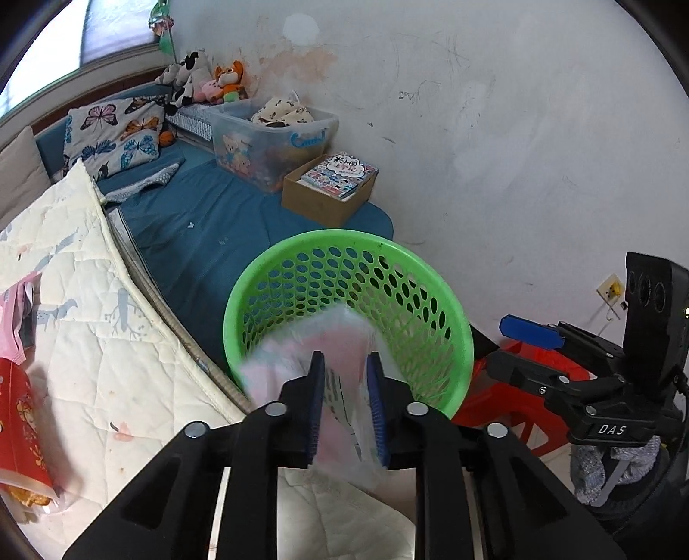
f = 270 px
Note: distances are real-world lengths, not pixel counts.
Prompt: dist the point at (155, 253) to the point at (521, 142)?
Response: 1.037 m

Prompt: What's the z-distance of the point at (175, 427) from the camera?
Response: 0.135 m

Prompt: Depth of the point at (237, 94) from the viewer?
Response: 0.887 m

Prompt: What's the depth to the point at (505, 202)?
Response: 0.639 m

